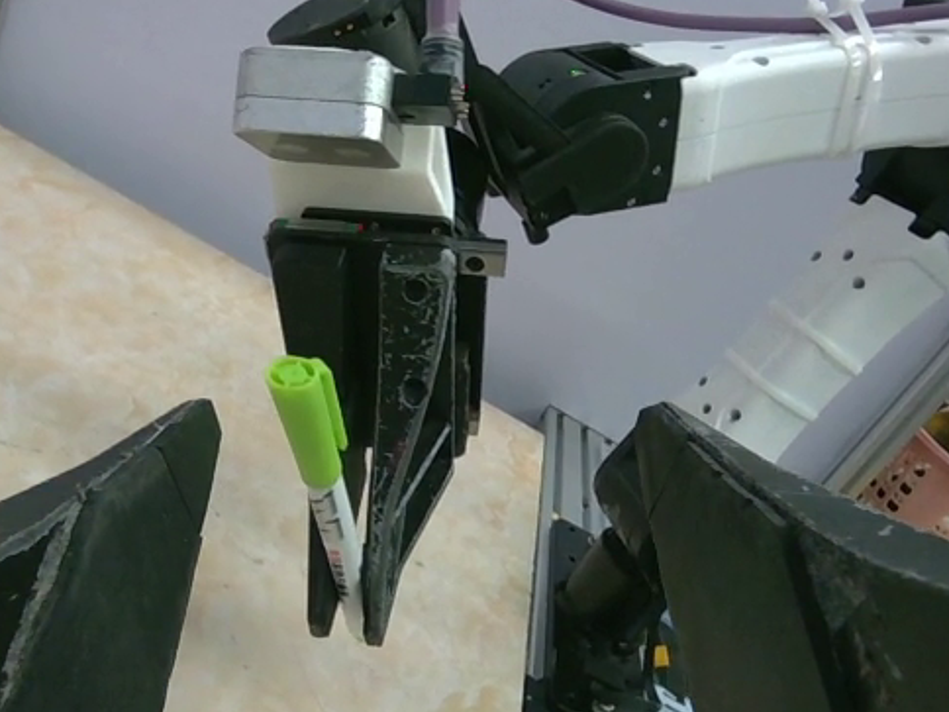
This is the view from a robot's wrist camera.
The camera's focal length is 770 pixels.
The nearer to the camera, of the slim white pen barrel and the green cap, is the green cap.
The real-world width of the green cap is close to 1.4 centimeters.
